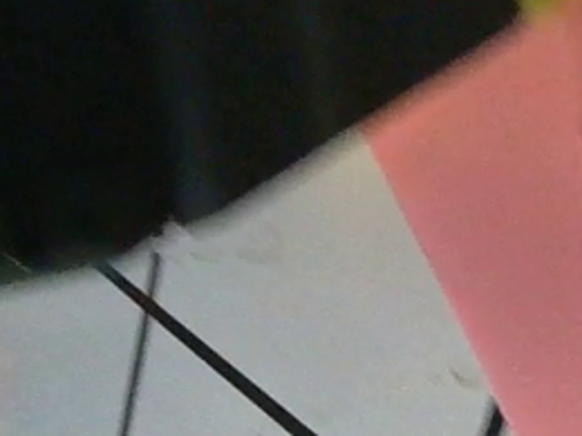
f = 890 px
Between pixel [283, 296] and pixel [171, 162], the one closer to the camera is pixel [171, 162].
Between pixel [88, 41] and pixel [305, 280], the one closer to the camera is pixel [88, 41].
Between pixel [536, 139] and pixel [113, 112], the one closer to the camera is pixel [113, 112].
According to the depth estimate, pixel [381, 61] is 3.0 inches from the camera.
